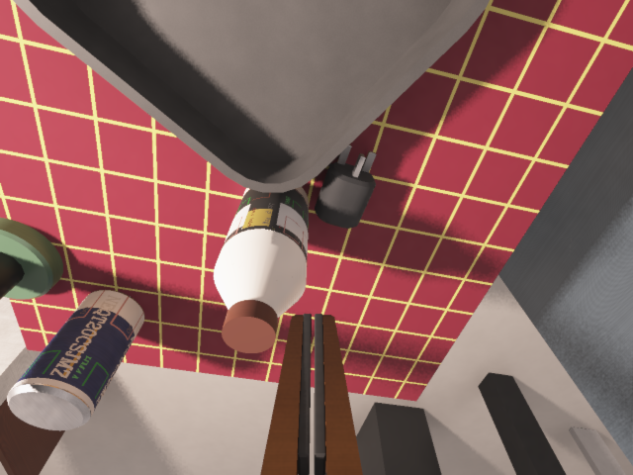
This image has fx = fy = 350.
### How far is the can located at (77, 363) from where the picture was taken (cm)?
That's 30.3 centimetres.

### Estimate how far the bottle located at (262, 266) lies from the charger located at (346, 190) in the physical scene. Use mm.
My estimate is 104 millimetres.

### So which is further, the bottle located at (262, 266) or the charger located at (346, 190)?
The charger, it's more distant.

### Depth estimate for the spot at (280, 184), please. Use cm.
The spot at (280, 184) sits about 26.0 centimetres away.

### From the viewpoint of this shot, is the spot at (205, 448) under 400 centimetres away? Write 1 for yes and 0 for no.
1

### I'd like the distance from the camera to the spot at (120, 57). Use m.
Looks like 0.237 metres.

